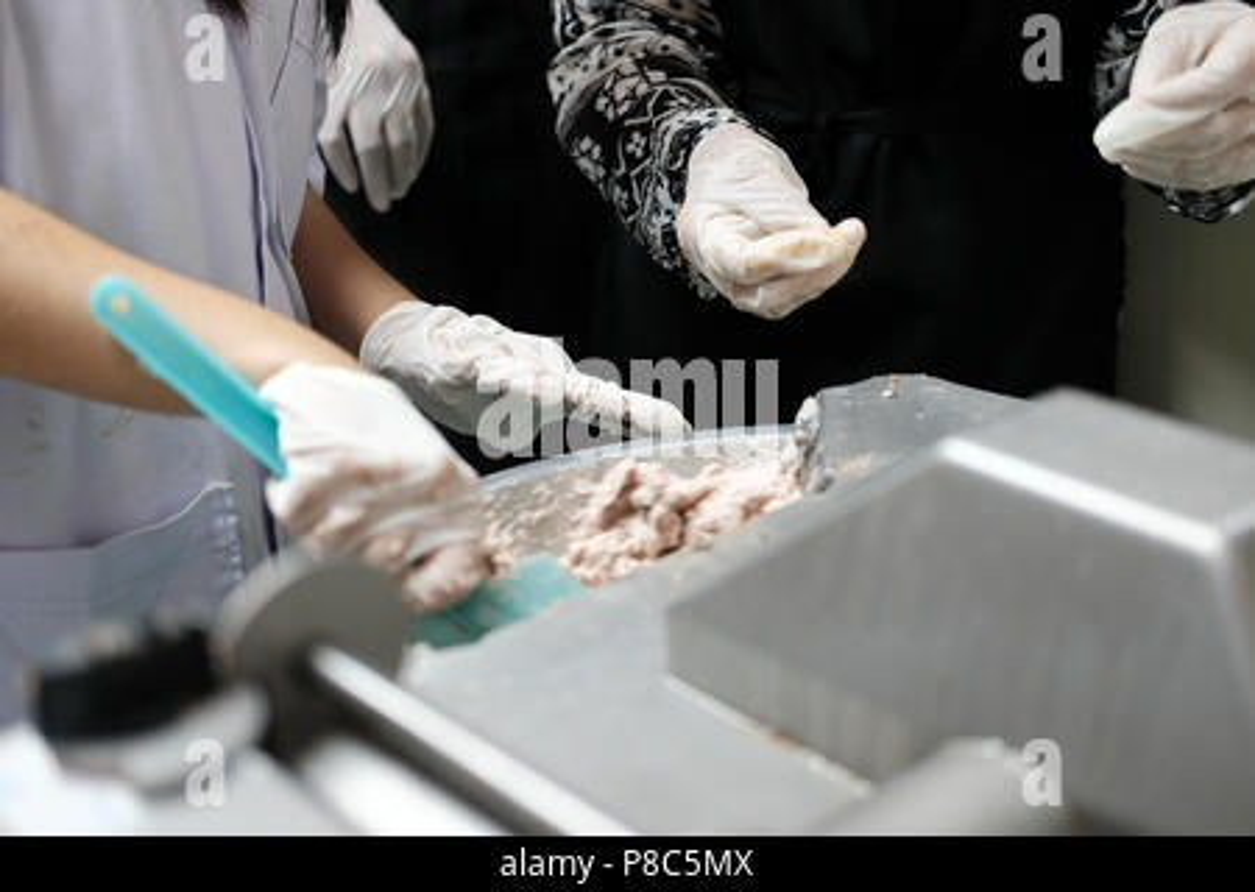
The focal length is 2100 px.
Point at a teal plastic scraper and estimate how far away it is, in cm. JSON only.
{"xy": [260, 444], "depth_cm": 100.3}
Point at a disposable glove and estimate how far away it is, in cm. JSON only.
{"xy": [500, 372], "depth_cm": 123.2}
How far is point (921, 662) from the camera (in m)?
0.786
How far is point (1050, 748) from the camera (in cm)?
76.8
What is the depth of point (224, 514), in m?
1.198
